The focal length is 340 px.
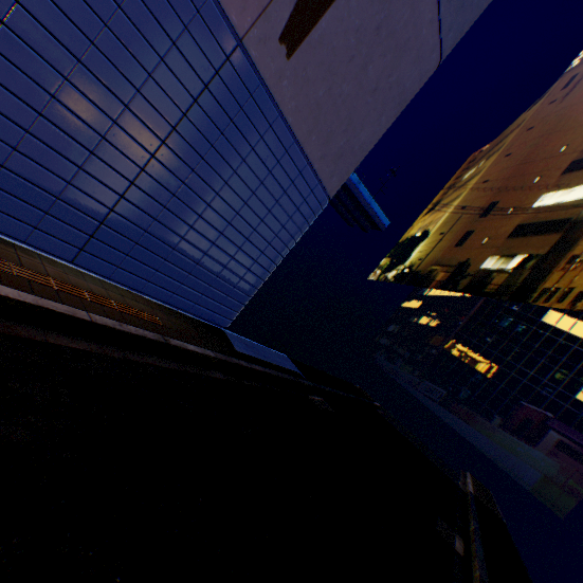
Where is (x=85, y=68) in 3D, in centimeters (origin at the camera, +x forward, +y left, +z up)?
(430, 266, 286)

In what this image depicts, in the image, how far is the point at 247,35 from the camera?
18.0ft

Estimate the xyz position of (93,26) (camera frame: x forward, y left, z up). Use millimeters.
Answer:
(4154, 2454, 3262)

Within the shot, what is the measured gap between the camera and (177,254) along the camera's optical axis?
22.3 ft

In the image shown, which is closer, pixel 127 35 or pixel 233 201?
pixel 127 35

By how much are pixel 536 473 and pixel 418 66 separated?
332 feet

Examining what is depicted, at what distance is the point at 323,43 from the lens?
6507 millimetres

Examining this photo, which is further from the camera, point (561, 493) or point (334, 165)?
point (561, 493)

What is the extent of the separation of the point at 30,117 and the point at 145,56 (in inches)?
68.2

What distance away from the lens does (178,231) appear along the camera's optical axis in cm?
652

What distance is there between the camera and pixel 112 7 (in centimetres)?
418

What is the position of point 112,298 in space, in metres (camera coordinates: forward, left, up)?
(5.48, 2.99, -0.12)

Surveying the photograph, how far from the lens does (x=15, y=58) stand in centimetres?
383

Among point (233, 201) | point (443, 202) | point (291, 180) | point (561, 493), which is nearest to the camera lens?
point (233, 201)

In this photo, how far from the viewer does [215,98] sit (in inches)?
222

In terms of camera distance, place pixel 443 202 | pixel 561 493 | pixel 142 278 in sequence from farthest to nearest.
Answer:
1. pixel 561 493
2. pixel 443 202
3. pixel 142 278

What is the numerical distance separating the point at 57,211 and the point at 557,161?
37.9 m

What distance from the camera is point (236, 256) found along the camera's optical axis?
7.96 meters

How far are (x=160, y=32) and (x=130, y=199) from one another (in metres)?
2.38

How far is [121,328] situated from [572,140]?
39.6 m

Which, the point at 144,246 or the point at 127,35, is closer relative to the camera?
the point at 127,35

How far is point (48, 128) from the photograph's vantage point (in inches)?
171

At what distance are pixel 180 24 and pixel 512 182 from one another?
3838 centimetres
